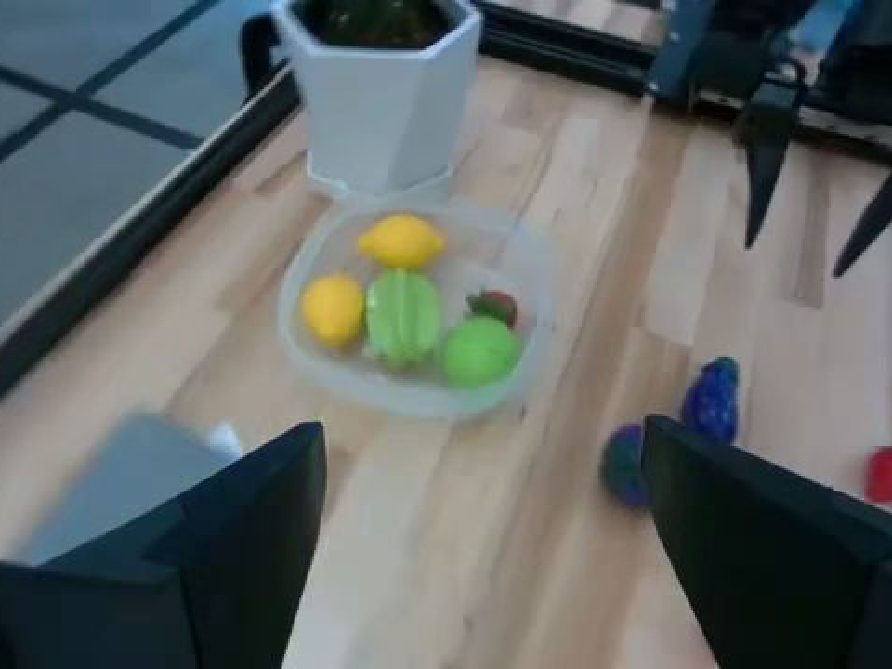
If the gripper was sweeping leftward in the camera view to line up with the translucent whitish tupperware and stopped now, which describes its error, stopped short or overshot?
Overshot

On which side of the translucent whitish tupperware, left or right as the camera sees it, should a brace go so it doesn't tip when the gripper pulls it sideways?
Left

